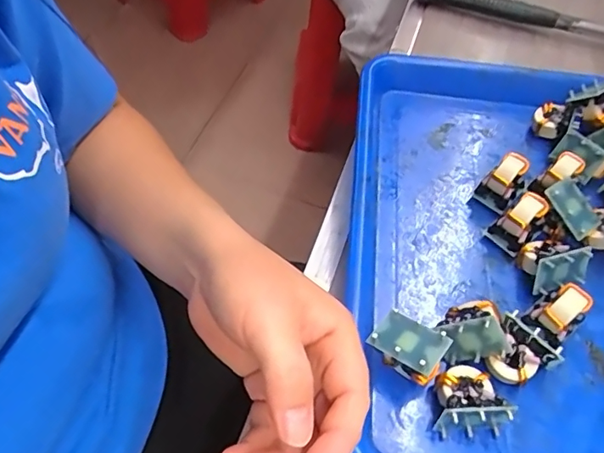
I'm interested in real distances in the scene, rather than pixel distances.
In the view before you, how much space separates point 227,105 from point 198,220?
1655 millimetres

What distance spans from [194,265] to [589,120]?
323 millimetres

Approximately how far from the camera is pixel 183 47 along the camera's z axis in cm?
185.0

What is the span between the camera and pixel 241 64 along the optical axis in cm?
181.7

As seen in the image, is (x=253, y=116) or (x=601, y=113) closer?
(x=601, y=113)

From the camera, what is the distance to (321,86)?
1.31 m

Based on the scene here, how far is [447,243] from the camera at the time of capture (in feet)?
1.16

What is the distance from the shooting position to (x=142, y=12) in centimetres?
183.7

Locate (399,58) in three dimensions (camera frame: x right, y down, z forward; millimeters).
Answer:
(80, -138, 417)

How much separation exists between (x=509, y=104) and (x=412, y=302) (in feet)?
0.71

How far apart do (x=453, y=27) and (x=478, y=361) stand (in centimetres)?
35.5

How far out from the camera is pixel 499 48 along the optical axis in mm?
498

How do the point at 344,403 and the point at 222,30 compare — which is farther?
the point at 222,30

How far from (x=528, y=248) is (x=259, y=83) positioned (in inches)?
61.36

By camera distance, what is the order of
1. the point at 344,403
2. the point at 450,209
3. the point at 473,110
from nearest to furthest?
the point at 344,403 < the point at 450,209 < the point at 473,110

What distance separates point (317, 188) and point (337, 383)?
119.3 cm

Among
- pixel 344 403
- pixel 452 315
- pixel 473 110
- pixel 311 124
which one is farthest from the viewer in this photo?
pixel 311 124

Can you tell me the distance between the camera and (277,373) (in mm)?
202

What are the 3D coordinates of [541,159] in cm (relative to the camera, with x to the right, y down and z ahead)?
(18.8, -5.2, 39.8)

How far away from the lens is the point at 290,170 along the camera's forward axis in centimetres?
153.1

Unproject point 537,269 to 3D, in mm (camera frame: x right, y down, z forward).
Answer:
(149, 27, 320)

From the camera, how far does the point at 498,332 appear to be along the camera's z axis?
0.28 metres

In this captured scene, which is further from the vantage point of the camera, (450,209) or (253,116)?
(253,116)
